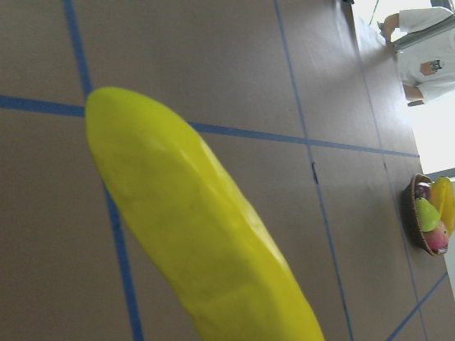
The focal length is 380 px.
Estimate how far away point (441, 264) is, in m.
1.235
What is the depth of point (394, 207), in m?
0.968
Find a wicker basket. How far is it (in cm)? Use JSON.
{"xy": [409, 217], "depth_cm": 99.4}
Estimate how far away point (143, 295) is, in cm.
34.2
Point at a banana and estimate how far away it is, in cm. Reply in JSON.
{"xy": [186, 211], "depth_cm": 12.4}
